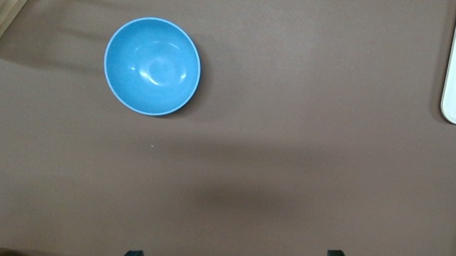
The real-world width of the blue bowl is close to 13.5 centimetres.
